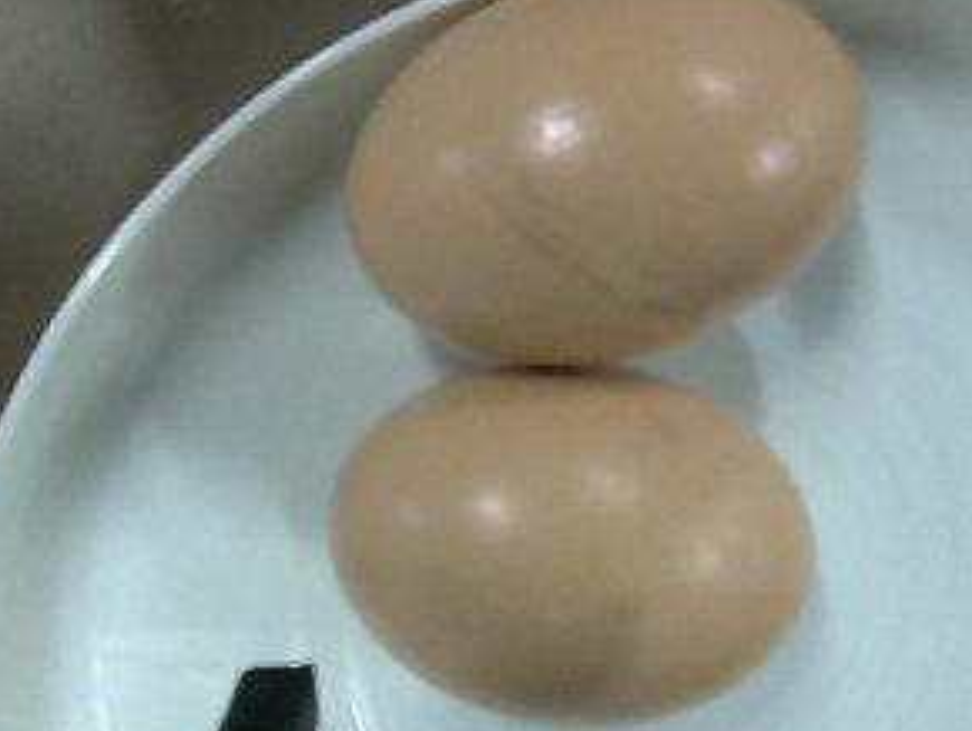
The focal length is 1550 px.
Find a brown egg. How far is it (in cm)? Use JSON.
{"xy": [561, 541], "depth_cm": 17.0}
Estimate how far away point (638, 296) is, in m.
0.172
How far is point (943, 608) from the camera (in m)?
0.224
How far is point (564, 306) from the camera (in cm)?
17.2
